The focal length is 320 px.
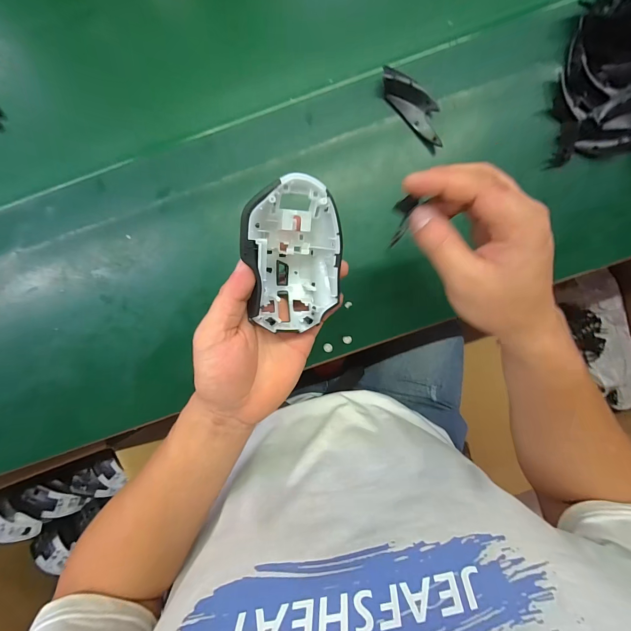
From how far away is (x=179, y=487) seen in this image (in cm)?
27.5

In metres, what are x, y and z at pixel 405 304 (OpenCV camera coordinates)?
(0.115, -0.014, 0.404)

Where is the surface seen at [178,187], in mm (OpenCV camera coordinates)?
(-160, -149, 369)

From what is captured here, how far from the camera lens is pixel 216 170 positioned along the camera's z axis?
36.8 centimetres

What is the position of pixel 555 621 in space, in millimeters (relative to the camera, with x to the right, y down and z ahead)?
(130, 166, 171)

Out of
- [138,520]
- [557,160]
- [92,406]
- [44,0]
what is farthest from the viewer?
[44,0]

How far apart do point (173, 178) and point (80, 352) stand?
0.794ft

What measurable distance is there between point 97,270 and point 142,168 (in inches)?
5.18

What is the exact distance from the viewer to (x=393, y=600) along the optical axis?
0.188 m

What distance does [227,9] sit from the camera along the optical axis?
2.092ft

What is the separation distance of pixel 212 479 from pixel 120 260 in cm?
27.4

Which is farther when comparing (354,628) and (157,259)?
(157,259)

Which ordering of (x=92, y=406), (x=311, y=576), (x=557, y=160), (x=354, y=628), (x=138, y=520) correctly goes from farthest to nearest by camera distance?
(x=92, y=406) > (x=557, y=160) > (x=138, y=520) > (x=311, y=576) > (x=354, y=628)

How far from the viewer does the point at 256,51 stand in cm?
70.7

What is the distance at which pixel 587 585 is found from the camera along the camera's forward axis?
190 millimetres

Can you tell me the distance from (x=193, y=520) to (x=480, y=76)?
0.553 metres

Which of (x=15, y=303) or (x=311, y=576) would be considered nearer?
(x=311, y=576)

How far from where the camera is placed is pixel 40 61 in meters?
0.546

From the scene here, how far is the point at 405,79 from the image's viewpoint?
0.342 m

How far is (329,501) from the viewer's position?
26.4 cm

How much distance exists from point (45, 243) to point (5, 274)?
65 millimetres

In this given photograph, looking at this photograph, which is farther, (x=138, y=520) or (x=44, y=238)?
(x=44, y=238)

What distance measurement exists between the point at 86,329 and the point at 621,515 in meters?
0.574
